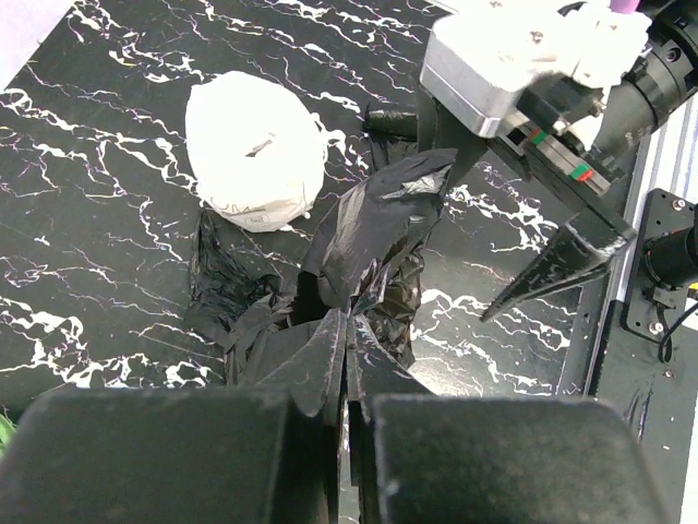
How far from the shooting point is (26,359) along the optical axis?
16.02 inches

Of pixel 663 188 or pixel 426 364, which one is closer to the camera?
pixel 426 364

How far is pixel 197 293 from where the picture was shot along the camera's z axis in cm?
44.5

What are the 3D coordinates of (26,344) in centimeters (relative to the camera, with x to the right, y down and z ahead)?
(-31.6, 7.7, 41.0)

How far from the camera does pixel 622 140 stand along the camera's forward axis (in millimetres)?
200

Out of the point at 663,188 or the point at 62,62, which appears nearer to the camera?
the point at 62,62

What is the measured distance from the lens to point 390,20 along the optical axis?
22.52 inches

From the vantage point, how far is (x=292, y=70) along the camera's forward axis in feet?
1.74

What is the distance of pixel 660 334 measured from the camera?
499 millimetres

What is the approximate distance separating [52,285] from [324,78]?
0.39 metres

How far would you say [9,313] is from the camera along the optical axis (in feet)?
1.36

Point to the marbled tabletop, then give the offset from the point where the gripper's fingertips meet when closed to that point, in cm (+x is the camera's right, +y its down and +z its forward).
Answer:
(99, 274), offset (-25.8, -1.0, 28.7)

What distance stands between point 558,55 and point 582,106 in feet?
0.08

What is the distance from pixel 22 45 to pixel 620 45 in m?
0.61

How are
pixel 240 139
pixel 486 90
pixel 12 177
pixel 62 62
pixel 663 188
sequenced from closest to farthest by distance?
pixel 486 90, pixel 240 139, pixel 12 177, pixel 62 62, pixel 663 188

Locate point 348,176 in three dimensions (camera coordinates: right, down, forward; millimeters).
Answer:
(-3, -106, 503)

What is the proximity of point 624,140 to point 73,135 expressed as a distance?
0.52 metres

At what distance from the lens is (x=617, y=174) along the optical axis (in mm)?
183

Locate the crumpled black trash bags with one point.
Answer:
(370,235)
